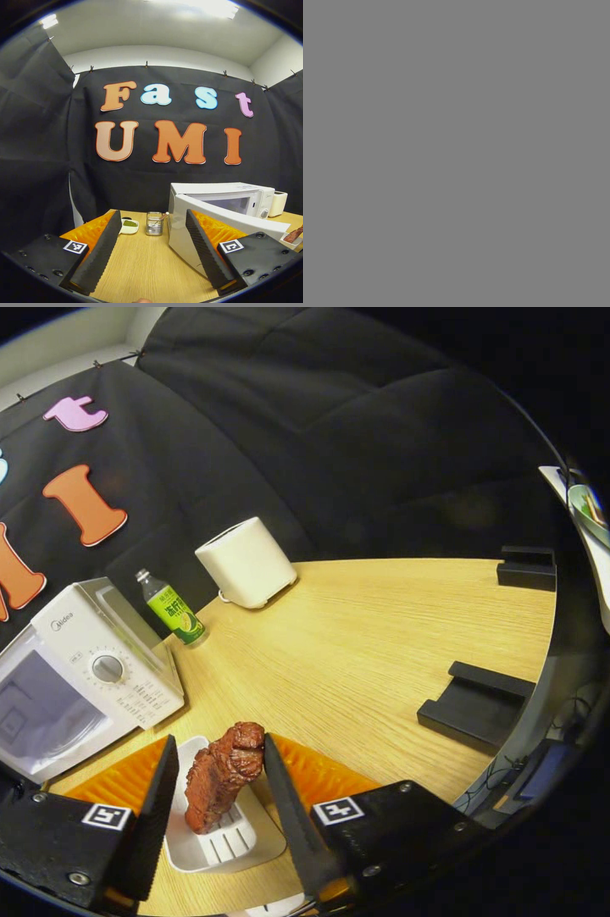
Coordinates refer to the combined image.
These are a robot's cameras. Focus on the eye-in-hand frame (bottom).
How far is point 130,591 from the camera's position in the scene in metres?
0.627

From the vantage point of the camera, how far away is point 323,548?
35.78 inches

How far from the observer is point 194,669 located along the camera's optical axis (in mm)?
425

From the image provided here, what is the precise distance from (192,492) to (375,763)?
2.748 feet

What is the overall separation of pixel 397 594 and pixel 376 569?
0.093m

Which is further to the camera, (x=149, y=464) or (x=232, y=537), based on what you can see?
(x=149, y=464)

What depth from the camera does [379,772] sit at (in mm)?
157

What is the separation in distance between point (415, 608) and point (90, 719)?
489 mm

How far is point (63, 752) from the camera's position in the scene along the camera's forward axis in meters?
0.249

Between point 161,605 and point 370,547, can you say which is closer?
point 161,605

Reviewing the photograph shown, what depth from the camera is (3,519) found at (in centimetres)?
35.2

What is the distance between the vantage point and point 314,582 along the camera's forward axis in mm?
486

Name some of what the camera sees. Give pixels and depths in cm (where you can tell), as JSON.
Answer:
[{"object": "green-labelled bottle", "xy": [173, 608], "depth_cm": 45.9}, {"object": "white microwave", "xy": [92, 680], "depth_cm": 23.9}, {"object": "white toaster", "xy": [246, 561], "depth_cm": 44.5}, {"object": "small white tray", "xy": [219, 845]}]

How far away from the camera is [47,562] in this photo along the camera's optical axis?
46.8cm

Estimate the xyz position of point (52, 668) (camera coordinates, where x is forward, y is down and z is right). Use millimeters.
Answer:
(233, 88, -326)

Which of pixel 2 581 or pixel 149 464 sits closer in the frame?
pixel 2 581

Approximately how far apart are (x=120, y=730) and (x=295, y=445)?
2.895 ft

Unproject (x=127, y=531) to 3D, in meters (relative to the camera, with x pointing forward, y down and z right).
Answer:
(0.599, -0.267, -0.472)
